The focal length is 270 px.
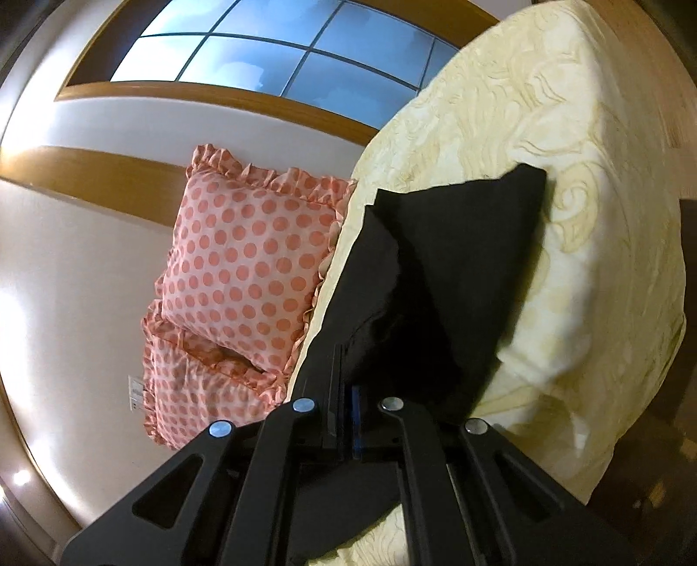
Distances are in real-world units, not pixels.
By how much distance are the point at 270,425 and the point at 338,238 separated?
422 millimetres

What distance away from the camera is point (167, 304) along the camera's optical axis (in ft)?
1.80

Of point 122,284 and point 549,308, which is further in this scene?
point 122,284

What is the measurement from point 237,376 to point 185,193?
0.47 m

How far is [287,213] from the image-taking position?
1.586 feet

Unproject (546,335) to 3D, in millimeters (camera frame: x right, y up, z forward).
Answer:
(59, -15, 63)

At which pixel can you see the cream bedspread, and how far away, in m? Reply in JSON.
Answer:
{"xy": [566, 217], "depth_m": 0.063}

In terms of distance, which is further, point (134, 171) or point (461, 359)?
point (134, 171)

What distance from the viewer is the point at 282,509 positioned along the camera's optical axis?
41 millimetres

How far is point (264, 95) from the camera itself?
1.907 ft

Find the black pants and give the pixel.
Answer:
[417, 278]

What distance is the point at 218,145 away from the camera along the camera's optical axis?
0.59m

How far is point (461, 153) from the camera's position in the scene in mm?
138

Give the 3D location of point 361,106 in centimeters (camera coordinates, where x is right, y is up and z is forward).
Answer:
(5.5, 72.9, 93.5)

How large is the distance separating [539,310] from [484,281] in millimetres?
26

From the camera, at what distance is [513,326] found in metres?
0.08

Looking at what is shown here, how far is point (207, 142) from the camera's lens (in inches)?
22.80

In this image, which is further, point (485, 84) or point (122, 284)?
point (122, 284)

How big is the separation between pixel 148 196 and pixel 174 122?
22.8 centimetres
